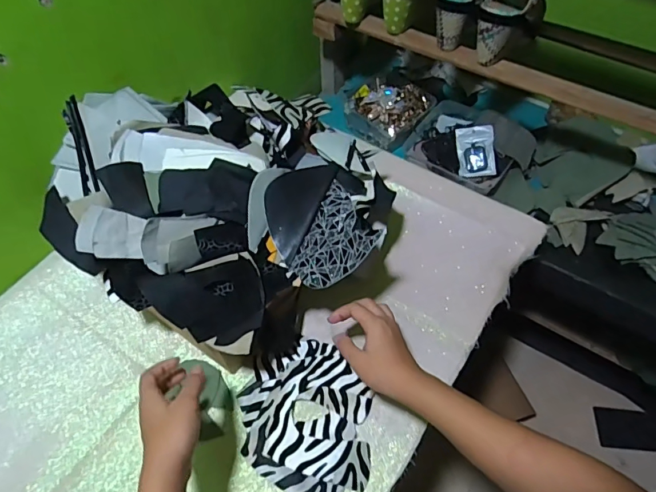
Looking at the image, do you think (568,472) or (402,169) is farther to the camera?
(402,169)

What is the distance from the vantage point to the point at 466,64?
763 millimetres

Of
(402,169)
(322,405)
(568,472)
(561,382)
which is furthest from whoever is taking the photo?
(561,382)

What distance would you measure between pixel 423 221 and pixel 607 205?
42.0cm

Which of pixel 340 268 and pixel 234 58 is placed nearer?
pixel 340 268

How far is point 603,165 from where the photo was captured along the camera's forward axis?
0.86 metres

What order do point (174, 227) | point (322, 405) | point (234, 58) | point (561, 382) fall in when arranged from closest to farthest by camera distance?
point (174, 227)
point (322, 405)
point (234, 58)
point (561, 382)

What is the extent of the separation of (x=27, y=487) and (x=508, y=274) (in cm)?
67.6

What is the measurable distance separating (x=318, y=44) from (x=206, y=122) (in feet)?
1.65

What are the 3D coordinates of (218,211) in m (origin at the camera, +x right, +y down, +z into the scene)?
(-0.129, -0.040, 0.534)

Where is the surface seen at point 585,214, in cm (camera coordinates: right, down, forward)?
(47.4, -5.8, 83.0)

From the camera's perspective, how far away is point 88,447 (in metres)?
0.55

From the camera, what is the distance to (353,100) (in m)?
0.97

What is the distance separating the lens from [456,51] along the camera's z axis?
0.76 meters

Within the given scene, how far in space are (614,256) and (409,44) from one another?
526 mm

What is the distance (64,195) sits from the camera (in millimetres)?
537

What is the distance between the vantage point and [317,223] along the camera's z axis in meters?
0.56

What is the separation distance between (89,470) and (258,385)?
217 millimetres

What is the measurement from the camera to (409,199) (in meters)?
0.72

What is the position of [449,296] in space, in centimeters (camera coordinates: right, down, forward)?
(17.6, 7.2, 65.1)

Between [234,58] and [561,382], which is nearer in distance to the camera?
[234,58]

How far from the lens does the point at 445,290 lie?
65.4 cm

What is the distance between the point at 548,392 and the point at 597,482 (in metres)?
1.07
